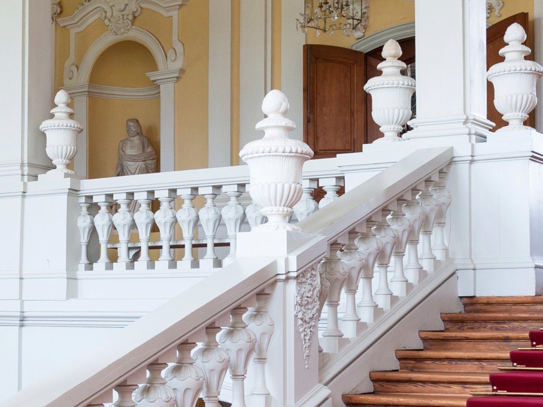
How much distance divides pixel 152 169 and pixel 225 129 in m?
1.00

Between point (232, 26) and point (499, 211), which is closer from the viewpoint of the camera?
point (499, 211)

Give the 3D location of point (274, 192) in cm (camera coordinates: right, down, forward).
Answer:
(1, -5, 510)

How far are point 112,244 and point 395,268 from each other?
3.31 m

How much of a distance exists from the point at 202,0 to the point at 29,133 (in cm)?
465

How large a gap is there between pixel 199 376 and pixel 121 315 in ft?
10.8

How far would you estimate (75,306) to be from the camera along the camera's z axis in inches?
319

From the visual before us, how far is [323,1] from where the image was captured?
34.0 feet

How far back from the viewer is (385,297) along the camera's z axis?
19.7ft

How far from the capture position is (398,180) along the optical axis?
19.6ft

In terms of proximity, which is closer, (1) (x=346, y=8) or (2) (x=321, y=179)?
(2) (x=321, y=179)

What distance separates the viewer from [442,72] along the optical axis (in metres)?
6.85

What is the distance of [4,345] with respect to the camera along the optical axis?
8.46 m

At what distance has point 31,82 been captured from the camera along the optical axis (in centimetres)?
869

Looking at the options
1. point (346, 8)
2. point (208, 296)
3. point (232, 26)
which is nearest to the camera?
point (208, 296)

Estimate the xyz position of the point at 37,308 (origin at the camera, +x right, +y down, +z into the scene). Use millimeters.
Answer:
(-1604, 717, 8311)

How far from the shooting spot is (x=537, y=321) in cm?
612

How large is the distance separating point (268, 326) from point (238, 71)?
7.65m

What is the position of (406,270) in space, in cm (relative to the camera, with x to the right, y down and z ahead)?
(68, 34, 627)

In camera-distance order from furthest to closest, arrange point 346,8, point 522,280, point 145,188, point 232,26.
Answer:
point 232,26 > point 346,8 > point 145,188 > point 522,280

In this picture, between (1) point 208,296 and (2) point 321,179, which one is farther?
(2) point 321,179

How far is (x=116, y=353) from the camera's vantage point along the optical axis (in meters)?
4.19

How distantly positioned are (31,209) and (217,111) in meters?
4.42
